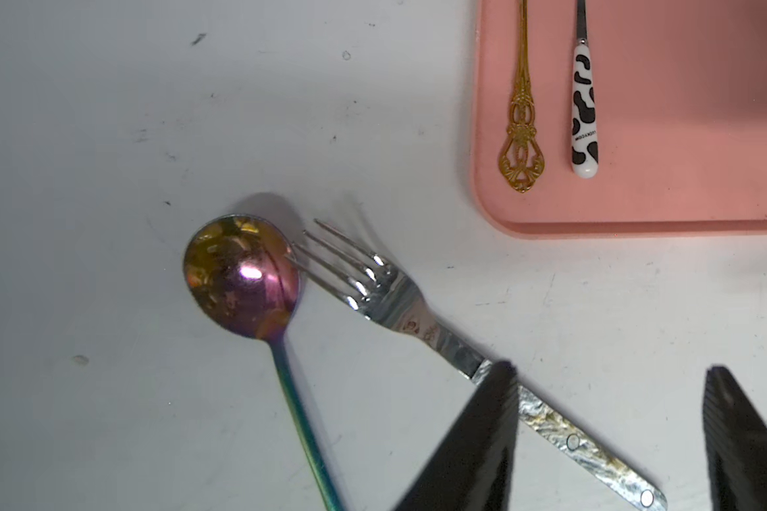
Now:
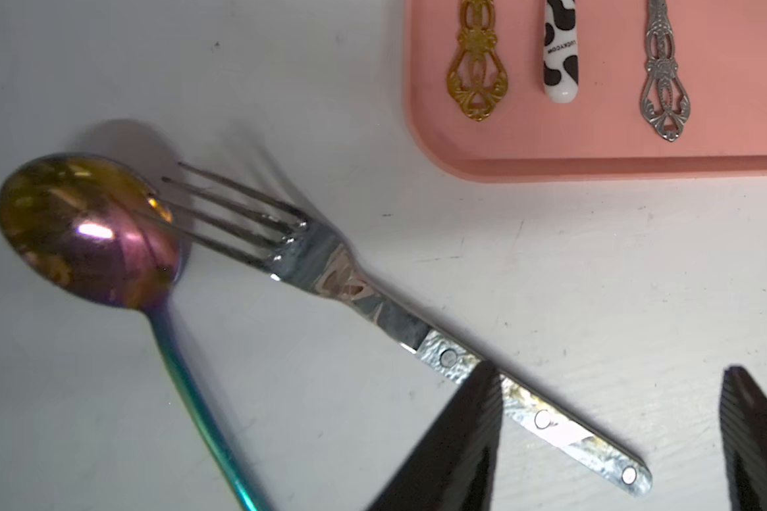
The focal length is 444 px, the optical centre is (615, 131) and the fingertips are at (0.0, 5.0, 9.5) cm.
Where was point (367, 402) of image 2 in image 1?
[429, 424]
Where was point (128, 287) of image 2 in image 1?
[262, 318]
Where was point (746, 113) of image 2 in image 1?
[730, 186]
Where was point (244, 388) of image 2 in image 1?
[335, 409]
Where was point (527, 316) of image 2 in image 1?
[559, 354]
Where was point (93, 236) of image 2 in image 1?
[248, 277]
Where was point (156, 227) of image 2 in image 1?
[289, 271]
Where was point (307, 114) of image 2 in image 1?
[396, 188]
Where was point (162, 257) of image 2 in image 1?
[289, 295]
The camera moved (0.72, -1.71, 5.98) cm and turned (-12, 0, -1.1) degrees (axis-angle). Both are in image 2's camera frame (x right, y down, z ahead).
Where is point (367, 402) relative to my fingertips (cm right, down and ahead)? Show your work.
In image 1: (429, 424)
Lens distortion: small
With the camera's turn undone = (429, 424) rotated by (12, 0, 1.1) degrees = (444, 302)
Shift in y = 302 − 402 = -100 px
Pixels from centre = 302 − 131 = 171 px
Depth = (focal length × move down − pixels from centre × move ahead) ÷ shift = (444 × (-1.71) − 171 × 5.98) ÷ (-100) = (-759.24 − 1022.58) ÷ (-100) = -1781.82 ÷ (-100) = 17.8 cm
Right of the camera ≈ -10.0 cm
Down from the camera ≈ 10.2 cm
Offset = (right, down, depth) − fingertips = (-10.0, 10.2, 17.8) − (0.0, 5.0, 9.5) = (-10.0, 5.2, 8.3) cm
If I closed now, would that point be between the fingertips? no
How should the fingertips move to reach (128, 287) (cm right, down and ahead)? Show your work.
In image 1: (262, 318)
Lens distortion: small
With the camera's turn undone = (262, 318) rotated by (12, 0, 1.1) degrees = (281, 210)
Shift in x = 281 − 128 = 153 px
Pixels from centre = 281 − 615 = -334 px
Depth = (focal length × move right − pixels from centre × move ahead) ÷ shift = (444 × 0.72 − (-334) × 5.98) ÷ 153 = (319.68 − (-1997.32)) ÷ 153 = 2317 ÷ 153 = 15.1 cm
Right of the camera ≈ -16.7 cm
Down from the camera ≈ 5.1 cm
Offset = (right, down, depth) − fingertips = (-16.7, 5.1, 15.1) − (0.0, 5.0, 9.5) = (-16.7, 0.1, 5.6) cm
If I closed now, would that point be between the fingertips? no
